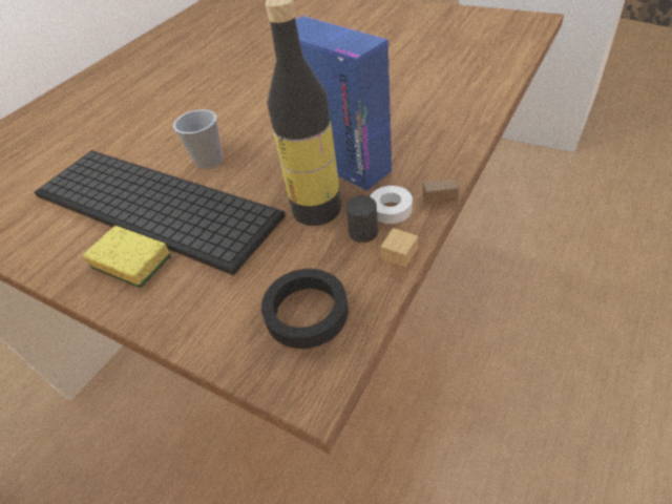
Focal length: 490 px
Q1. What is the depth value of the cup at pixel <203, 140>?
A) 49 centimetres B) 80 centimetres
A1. B

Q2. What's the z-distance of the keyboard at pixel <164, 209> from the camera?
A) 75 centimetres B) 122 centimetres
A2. A

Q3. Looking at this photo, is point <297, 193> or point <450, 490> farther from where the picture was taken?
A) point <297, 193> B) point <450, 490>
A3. B

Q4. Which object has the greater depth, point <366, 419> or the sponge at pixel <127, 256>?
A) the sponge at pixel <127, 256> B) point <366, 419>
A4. B

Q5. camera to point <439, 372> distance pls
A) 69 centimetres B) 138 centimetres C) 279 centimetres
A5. B

